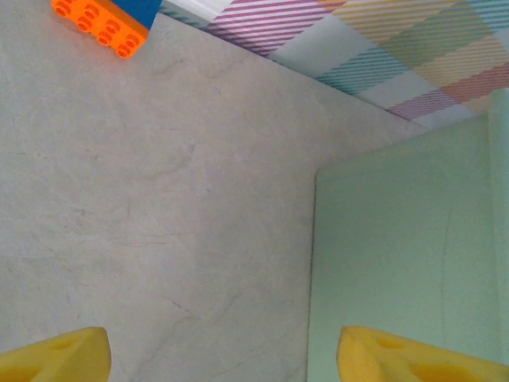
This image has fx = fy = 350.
**Question:** Say whether the arm needs to shift left or right to align with the mint-green plastic bin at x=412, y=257.
**Answer:** Right, I think.

**Question:** To line the hand up with the orange block at x=100, y=18, how far left or right, and how far up or down?
**Answer:** 9 cm to the left and 9 cm up should do it.

**Question:** Would the hand remain short of the orange block at x=100, y=18 following a 50 cm forward move along its axis? Return a boolean.
**Answer:** false

**Question:** Approach-axis distance from fingertips to the mint-green plastic bin, please.
**Answer:** Approximately 18 cm.

